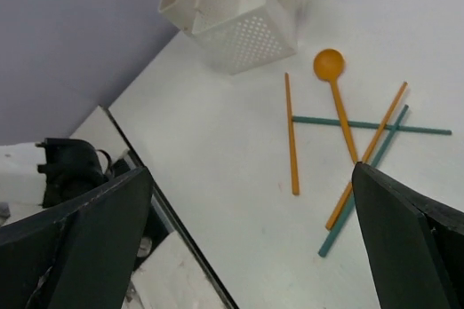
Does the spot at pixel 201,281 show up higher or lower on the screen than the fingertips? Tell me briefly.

The spot at pixel 201,281 is lower in the picture.

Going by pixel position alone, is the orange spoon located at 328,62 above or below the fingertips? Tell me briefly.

The orange spoon located at 328,62 appears above the fingertips in the picture.

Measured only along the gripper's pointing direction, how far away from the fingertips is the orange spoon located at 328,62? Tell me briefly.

Around 28.2 centimetres to go.

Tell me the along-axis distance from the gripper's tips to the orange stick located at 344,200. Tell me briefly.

Something like 9.7 centimetres.

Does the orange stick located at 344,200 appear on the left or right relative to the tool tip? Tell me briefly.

My answer: right.

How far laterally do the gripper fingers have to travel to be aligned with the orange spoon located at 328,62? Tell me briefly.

For the orange spoon located at 328,62: 9.2 centimetres right.

